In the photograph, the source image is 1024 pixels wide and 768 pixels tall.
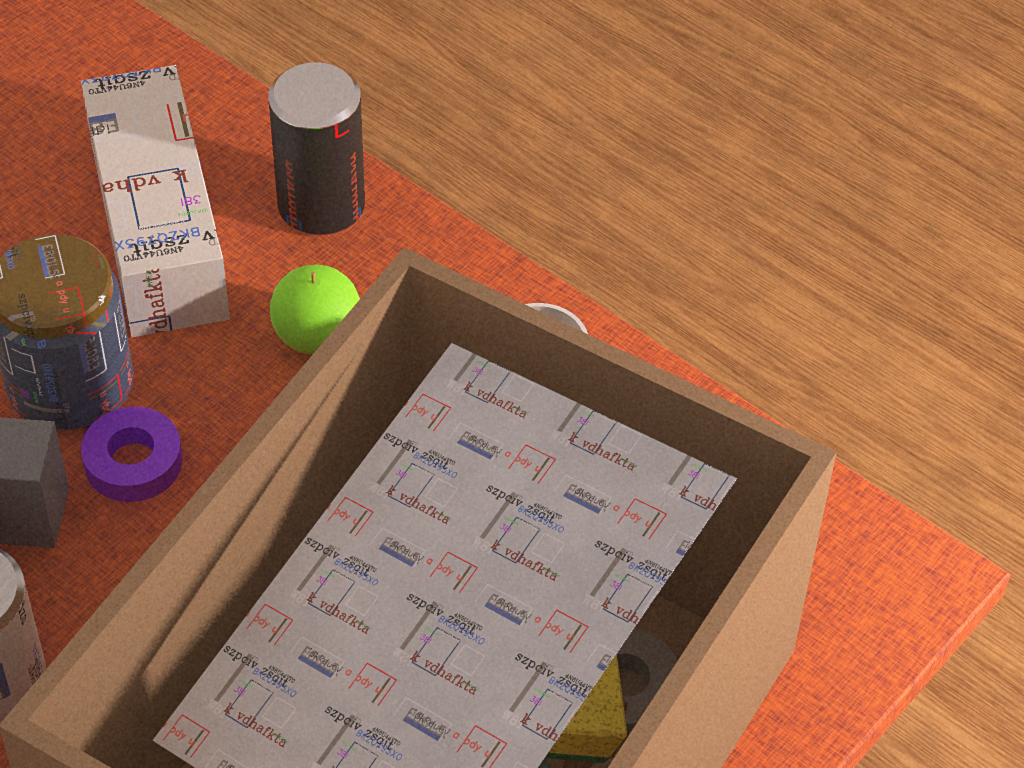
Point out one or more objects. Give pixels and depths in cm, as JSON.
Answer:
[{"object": "can", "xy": [317, 148], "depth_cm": 170.3}]

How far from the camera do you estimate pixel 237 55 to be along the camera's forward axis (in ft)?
9.76

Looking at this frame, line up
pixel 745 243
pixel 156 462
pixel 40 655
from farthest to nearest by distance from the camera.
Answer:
1. pixel 745 243
2. pixel 156 462
3. pixel 40 655

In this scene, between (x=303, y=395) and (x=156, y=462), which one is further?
(x=156, y=462)

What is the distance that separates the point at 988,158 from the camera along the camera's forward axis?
2892mm

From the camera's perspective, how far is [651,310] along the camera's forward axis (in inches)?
107.59

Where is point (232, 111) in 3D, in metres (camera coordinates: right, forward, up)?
(-0.218, 1.860, 0.213)

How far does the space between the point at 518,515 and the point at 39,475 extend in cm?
35.8

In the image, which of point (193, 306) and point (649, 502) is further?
point (193, 306)

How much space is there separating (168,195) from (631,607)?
56.6 cm

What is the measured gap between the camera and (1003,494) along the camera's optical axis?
2.58 metres

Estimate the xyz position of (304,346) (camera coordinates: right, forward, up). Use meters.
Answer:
(-0.146, 1.681, 0.026)

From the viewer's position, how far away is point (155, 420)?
5.407 feet

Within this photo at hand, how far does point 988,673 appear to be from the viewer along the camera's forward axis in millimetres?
2442

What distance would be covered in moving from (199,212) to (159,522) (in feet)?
0.76

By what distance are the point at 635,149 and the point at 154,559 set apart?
1.64 metres

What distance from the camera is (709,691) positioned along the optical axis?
1363 millimetres

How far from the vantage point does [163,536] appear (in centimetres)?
134.6
